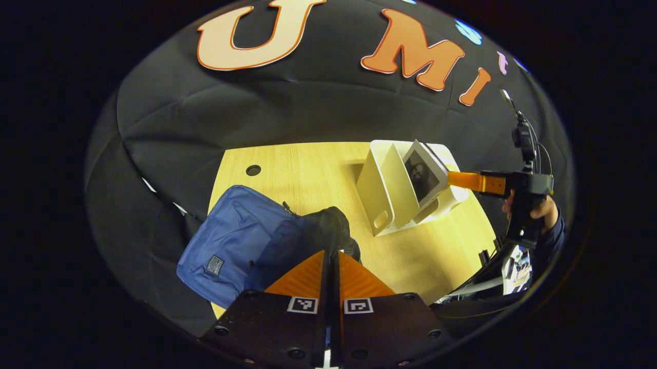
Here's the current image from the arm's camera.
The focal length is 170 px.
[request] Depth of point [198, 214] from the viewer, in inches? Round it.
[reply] 28 inches
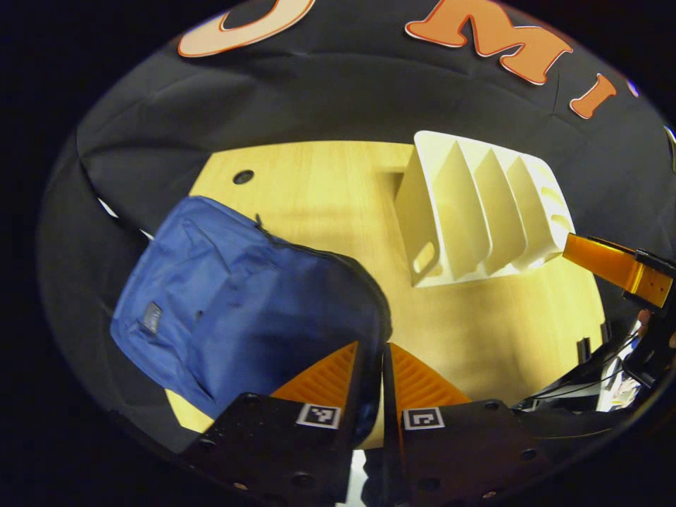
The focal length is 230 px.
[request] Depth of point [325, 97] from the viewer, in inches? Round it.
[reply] 16 inches
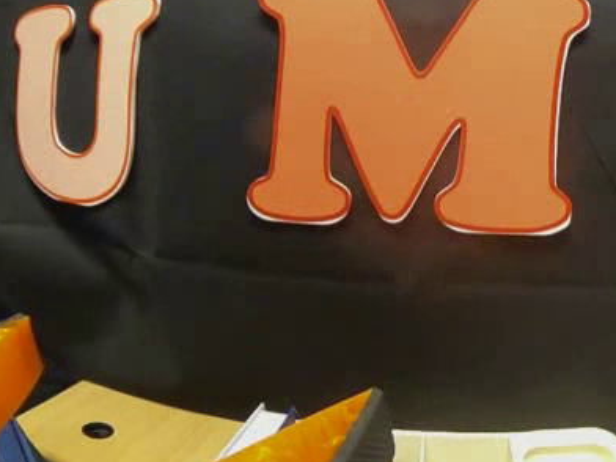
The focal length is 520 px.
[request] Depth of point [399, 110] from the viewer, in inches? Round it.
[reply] 20 inches
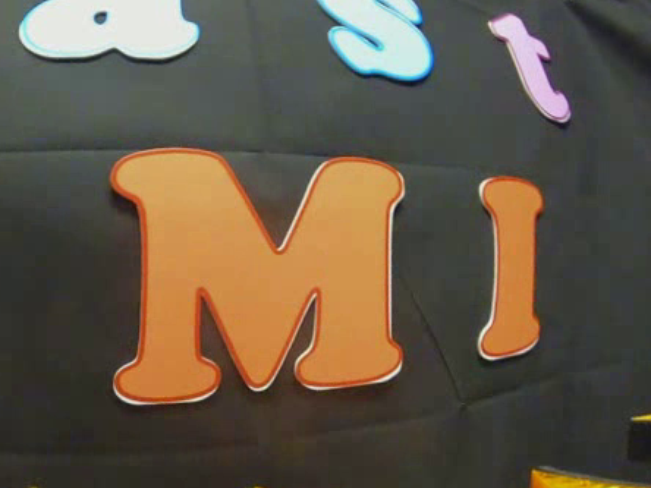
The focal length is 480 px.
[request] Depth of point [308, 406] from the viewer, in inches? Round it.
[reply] 22 inches
